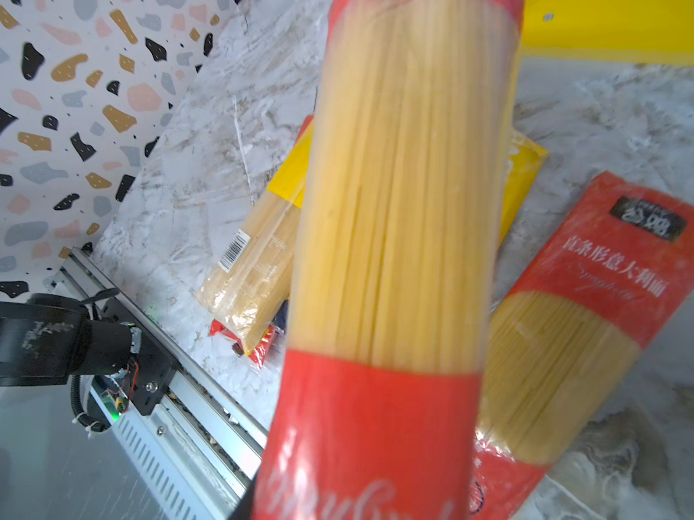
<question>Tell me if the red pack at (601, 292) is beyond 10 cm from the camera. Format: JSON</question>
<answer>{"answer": true}</answer>
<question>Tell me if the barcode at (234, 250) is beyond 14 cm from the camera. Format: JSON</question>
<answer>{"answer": true}</answer>
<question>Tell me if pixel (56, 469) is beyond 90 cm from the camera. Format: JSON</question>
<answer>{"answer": false}</answer>
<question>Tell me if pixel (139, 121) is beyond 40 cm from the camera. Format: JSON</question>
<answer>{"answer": true}</answer>
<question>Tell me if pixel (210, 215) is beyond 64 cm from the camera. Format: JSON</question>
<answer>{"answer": false}</answer>
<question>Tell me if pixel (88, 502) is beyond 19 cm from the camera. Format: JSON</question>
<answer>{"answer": true}</answer>
